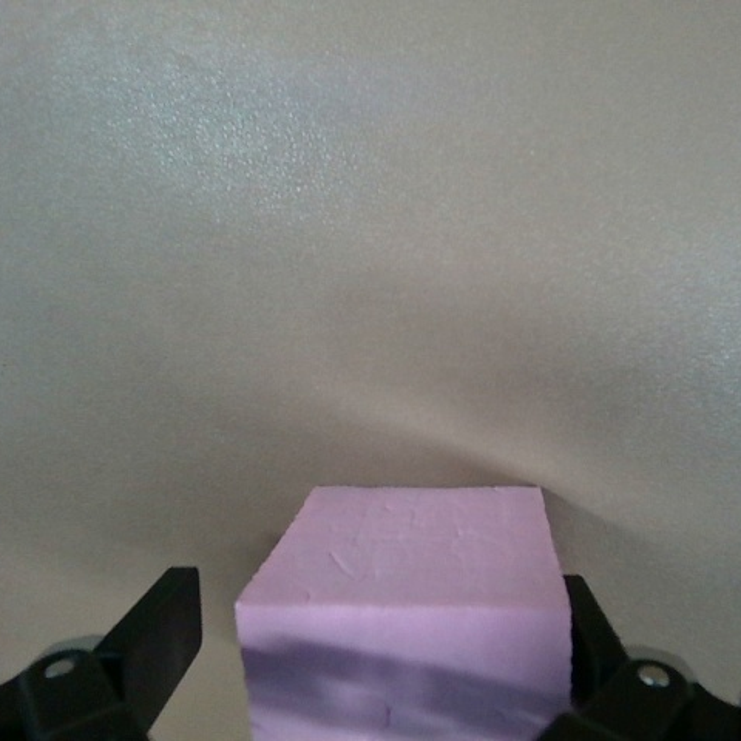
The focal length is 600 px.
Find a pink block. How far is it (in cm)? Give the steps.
Position in the image: (403, 613)
Edge pixels: (236, 614), (568, 614)
Size in the image = 568 − 236 = 332 px
True size ≈ 6.1 cm
Distance from the camera = focal length × true size / size in the image = 600 × 6.1 / 332 = 11.0 cm
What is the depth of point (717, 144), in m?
0.143
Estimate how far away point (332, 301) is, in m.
0.160
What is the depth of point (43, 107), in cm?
15.6
